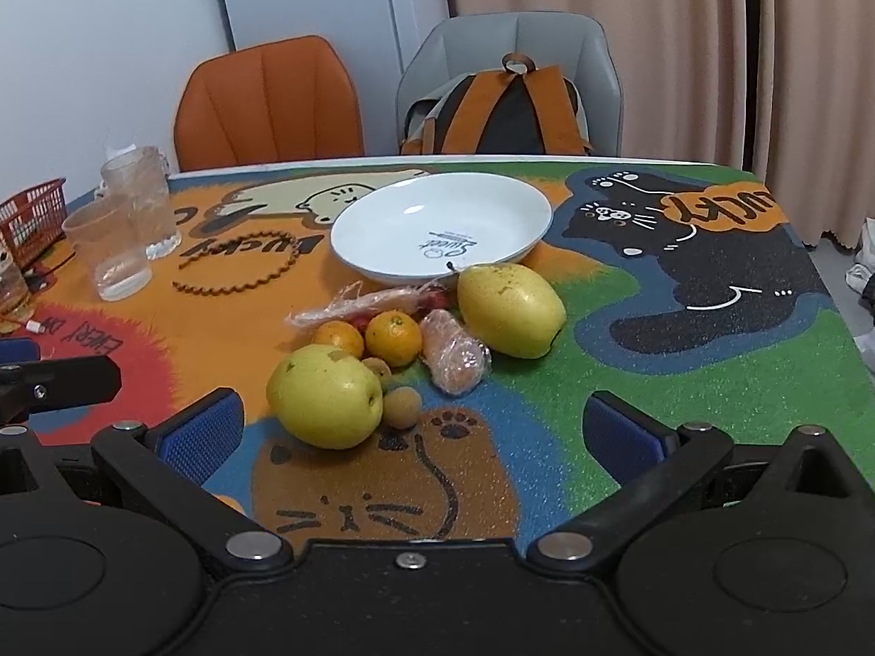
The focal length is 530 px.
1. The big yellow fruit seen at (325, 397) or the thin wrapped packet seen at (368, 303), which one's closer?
Going with the big yellow fruit.
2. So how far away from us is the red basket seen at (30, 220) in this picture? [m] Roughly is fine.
About 0.66 meters.
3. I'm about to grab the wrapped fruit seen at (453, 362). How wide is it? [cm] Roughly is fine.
It's about 4 centimeters across.
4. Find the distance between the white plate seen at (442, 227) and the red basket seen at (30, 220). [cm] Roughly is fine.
I'd say 63 centimeters.
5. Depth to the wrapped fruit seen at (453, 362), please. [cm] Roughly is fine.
Approximately 35 centimeters.
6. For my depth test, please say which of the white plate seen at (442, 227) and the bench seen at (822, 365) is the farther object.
Looks like the white plate.
